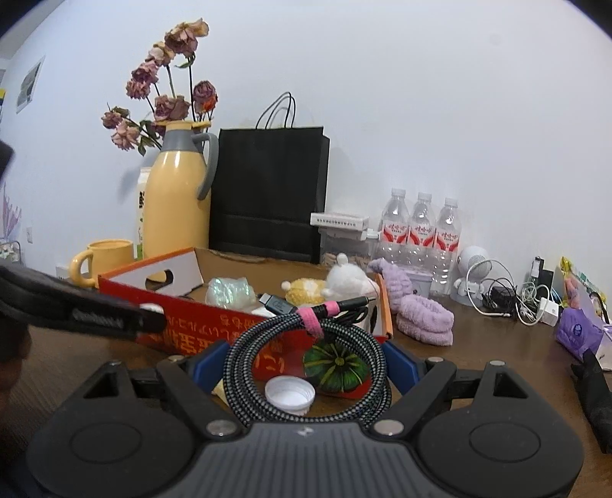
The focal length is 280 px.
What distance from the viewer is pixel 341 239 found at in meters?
0.54

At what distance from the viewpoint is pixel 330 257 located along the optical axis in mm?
561

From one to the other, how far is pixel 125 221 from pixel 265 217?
1.877 feet

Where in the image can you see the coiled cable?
(306,344)

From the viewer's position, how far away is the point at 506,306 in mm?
527

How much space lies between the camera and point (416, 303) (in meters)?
0.38

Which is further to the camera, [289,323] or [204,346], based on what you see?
[204,346]

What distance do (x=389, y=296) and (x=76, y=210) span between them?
1200mm

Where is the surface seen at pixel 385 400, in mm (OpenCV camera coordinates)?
(34, 54, 112)

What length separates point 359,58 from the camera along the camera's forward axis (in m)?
0.55

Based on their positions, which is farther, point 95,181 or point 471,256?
point 95,181

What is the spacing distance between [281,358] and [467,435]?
0.678ft

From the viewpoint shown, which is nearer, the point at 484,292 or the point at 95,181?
the point at 484,292

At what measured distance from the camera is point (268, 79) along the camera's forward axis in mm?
614

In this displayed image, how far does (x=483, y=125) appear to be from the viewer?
528 mm

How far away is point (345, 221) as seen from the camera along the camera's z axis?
50.7 cm

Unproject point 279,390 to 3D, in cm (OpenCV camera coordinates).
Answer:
(-2.3, 9.4, 22.2)

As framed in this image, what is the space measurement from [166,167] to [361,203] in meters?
0.43
